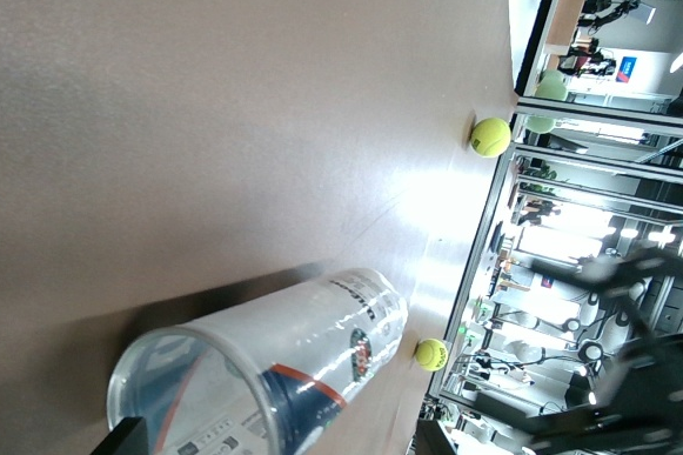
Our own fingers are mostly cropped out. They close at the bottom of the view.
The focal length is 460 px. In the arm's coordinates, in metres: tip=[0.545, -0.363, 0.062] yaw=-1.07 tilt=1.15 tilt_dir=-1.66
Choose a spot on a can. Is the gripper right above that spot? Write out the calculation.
Can: at (232, 402)
Spot straight below the gripper: (281, 445)
Offset right in the picture ≈ 0.018 m, ignoring height (the point only appears left of the landing spot because of the viewpoint)
Offset up in the picture ≈ -0.019 m, ignoring height (the point only appears above the landing spot because of the viewpoint)
Picture right, in the arm's axes = (cos(yaw), sin(yaw)) = (cos(-1.07), sin(-1.07)) = (0.480, -0.877)
Picture up, in the arm's axes = (-sin(yaw), cos(yaw)) = (0.877, 0.480)
Move = offset right × picture right + offset up × picture up = 0.018 × (0.480, -0.877) + (-0.019) × (0.877, 0.480) = (-0.008, -0.025) m
New position = tip + move = (0.545, -0.363) + (-0.008, -0.025) = (0.537, -0.388) m
Length of the move = √((-0.008)² + (-0.025)²) = 0.026 m
Lined up (within 0.02 m)? 0.026 ≥ 0.02, so no
